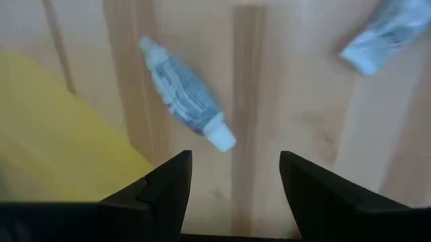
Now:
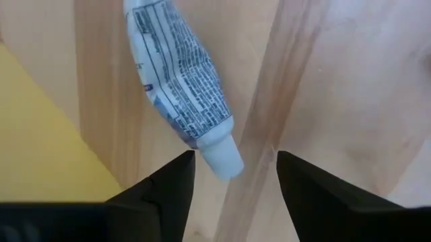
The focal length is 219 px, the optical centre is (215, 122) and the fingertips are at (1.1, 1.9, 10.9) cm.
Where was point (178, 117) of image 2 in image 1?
[189, 118]
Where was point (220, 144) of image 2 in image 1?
[217, 129]
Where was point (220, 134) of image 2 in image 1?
[216, 123]
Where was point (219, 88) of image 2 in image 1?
[210, 96]
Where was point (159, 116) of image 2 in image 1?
[178, 121]
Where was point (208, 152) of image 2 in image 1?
[210, 135]
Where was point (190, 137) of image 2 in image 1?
[198, 129]
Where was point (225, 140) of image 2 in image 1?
[221, 126]
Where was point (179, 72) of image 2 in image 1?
[184, 92]
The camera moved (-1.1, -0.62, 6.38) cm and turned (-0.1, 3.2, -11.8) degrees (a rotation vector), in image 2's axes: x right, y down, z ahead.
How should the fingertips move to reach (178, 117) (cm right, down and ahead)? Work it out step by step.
In image 1: (189, 118)
Lens distortion: small
Corrected for the turn = (189, 118) rotated by (0.1, -3.2, 11.8) degrees = (178, 111)
Disparity in y = 111 − 117 = -6 px, too small to triangulate
Depth ≈ 9.2 cm
Right of the camera = (x − centre x) × depth ÷ focal length = (178 − 215) × 9.2 ÷ 219 = -1.6 cm
Down from the camera = (y − centre y) × depth ÷ focal length = (117 − 122) × 9.2 ÷ 219 = -0.2 cm
From the fingertips = (right, down, depth) − fingertips = (-1.6, -0.2, 9.2) − (1.1, 1.9, 10.9) = (-2.7, -2.1, -1.7) cm
Between the fingers? no
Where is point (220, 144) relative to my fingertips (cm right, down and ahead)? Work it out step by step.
In image 1: (217, 129)
Lens distortion: small
Corrected for the turn = (217, 129) rotated by (0.1, -3.2, 11.8) degrees = (203, 128)
Disparity in x = 203 − 220 = -17 px
Pixels from centre = 203 − 215 = -12 px
Depth = (focal length × move right − pixels from centre × move ahead) ÷ disparity = (219 × (-1.1) − (-12) × 6.38) ÷ (-17) = (-240.9 − (-76.56)) ÷ (-17) = -164.34 ÷ (-17) = 9.7 cm
Right of the camera = (x − centre x) × depth ÷ focal length = (220 − 215) × 9.7 ÷ 219 = 0.2 cm
Down from the camera = (y − centre y) × depth ÷ focal length = (144 − 122) × 9.7 ÷ 219 = 1.0 cm
From the fingertips = (right, down, depth) − fingertips = (0.2, 1.0, 9.7) − (1.1, 1.9, 10.9) = (-0.9, -0.9, -1.2) cm
Between the fingers? maybe
